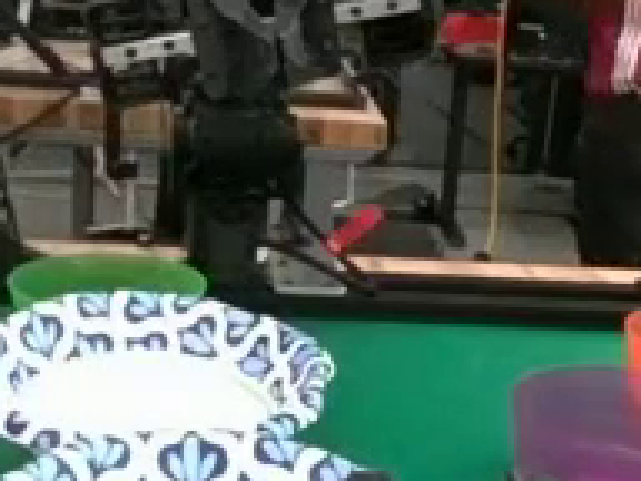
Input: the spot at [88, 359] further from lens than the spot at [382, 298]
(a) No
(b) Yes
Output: a
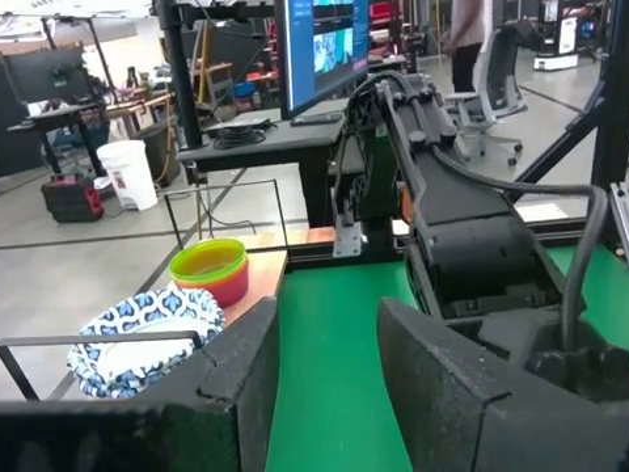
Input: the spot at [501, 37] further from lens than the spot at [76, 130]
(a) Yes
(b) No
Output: b
